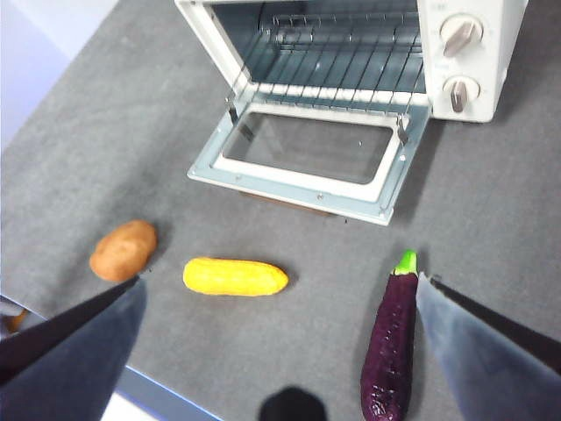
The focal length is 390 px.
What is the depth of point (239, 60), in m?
0.550
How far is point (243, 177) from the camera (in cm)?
51.6
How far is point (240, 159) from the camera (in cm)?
59.4
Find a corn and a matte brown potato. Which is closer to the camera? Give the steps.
Corn: pixel (215, 276), depth ≈ 46.1 cm
Matte brown potato: pixel (121, 254), depth ≈ 51.4 cm
Comparison: 46.1 < 51.4
Closer: corn
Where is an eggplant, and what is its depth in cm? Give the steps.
Pixel: (388, 361)
Opposite edges: (372, 334), (413, 336)
Apparent size = sqrt((413 - 372)^2 + (336 - 334)^2) = 41 px
Real size ≈ 3.8 cm
Depth = focal length * real size / apparent size = 390 * 3.8 / 41 = 36.1 cm
